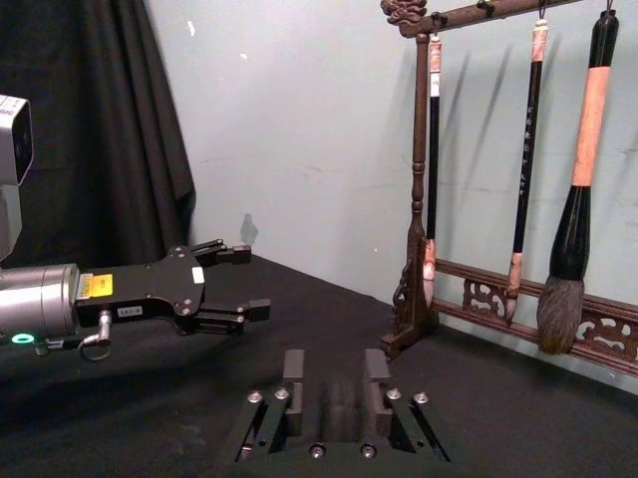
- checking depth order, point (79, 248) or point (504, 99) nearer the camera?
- point (504, 99)
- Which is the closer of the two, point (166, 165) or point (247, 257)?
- point (247, 257)
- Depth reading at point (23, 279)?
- Roughly 11.3 in from the viewpoint.
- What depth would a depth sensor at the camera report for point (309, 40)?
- It's roughly 22.2 in from the lens.
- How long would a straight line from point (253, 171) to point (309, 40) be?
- approx 10.4 in
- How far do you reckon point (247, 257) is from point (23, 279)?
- ~7.0 in
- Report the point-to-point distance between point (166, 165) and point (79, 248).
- Somewhere around 10.5 in.
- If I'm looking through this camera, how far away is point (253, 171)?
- The depth is 29.3 in.
